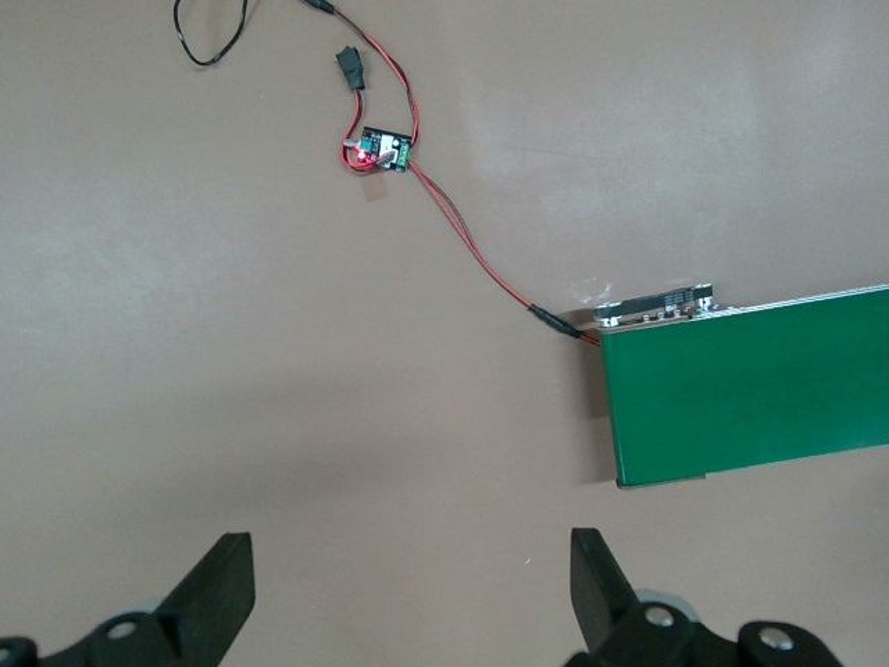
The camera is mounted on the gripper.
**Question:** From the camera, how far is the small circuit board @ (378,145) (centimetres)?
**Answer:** 52.8 centimetres

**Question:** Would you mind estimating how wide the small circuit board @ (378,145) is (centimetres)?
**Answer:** 3.3 centimetres

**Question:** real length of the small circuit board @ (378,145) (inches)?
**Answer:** 1.9 inches

